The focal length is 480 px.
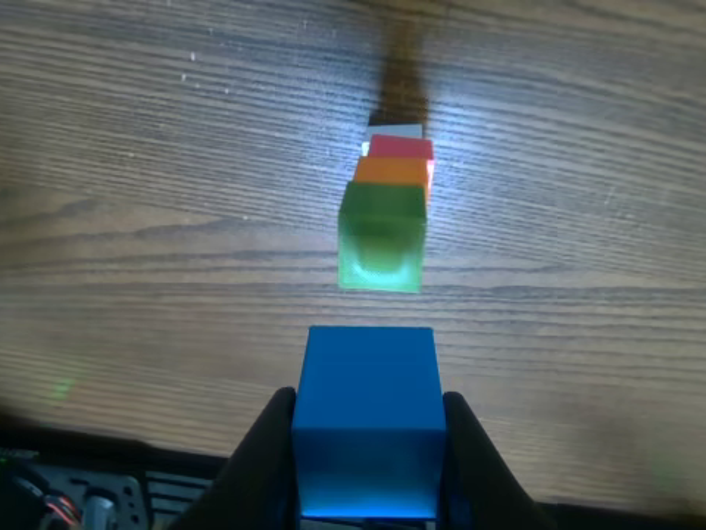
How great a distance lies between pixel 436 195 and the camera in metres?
0.244

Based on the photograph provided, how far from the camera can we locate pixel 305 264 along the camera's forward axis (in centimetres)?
27.3

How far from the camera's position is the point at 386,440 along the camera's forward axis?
0.077 m

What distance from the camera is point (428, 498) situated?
6.4cm

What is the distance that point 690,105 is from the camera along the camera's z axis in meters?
0.210

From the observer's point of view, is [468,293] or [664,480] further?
[664,480]

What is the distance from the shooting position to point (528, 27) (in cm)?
20.2

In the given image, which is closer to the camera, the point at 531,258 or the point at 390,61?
the point at 390,61

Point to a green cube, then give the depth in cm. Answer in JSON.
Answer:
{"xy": [381, 246], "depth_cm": 14.4}

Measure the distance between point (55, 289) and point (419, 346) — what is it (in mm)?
286

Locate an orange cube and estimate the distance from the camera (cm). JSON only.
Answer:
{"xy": [393, 171], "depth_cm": 16.6}

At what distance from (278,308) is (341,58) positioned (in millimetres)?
145

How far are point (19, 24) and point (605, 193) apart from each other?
0.940ft

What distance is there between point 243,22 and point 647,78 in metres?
0.179

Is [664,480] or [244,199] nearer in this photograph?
[244,199]

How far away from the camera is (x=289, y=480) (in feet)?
0.246

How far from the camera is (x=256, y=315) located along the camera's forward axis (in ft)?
0.966

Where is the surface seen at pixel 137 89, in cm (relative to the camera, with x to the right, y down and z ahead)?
(-10.3, -8.4, 23.3)

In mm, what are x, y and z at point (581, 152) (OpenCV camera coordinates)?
(109, -53, 225)

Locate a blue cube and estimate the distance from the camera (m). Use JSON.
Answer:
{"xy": [369, 384], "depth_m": 0.085}
